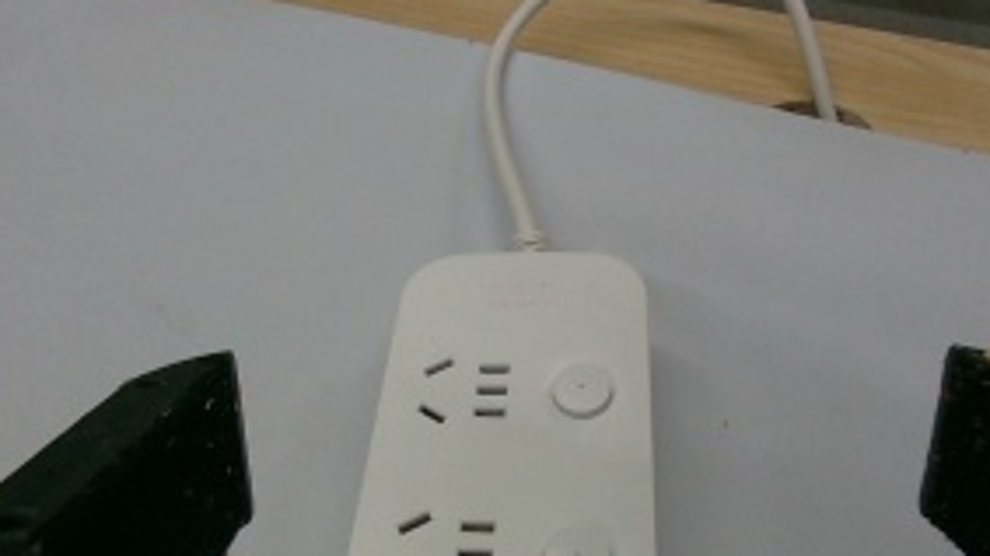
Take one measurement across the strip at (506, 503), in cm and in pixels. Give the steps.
Physical size: about 6.7 cm
Opposite edges: (358, 503), (652, 503)
Size in the image = 652 - 358 = 294 px
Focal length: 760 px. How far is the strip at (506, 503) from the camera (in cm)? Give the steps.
Depth = focal length * physical size / size in the image = 760 * 6.7 / 294 = 17.3 cm
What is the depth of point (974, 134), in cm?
29.7
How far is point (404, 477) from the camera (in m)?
0.178
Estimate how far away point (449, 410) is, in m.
0.188
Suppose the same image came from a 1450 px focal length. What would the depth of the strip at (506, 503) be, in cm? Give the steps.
Depth = focal length * physical size / size in the image = 1450 * 6.7 / 294 = 33.0 cm
